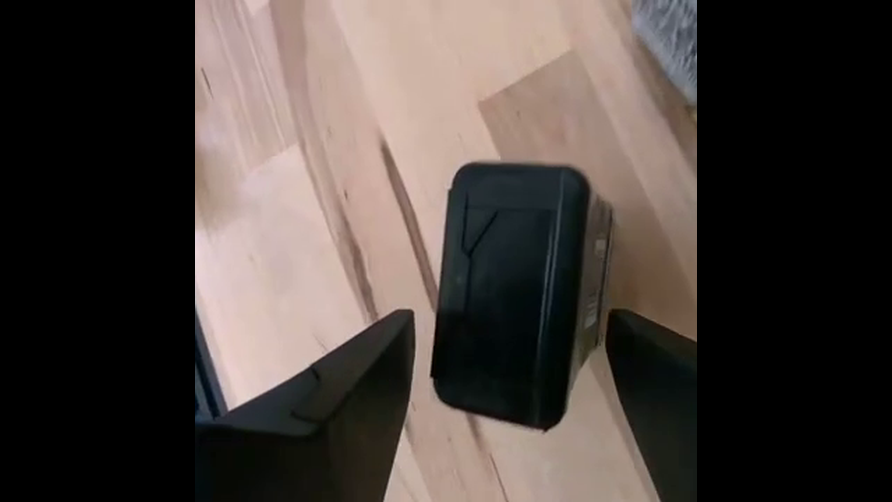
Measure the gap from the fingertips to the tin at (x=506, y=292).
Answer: 2 cm
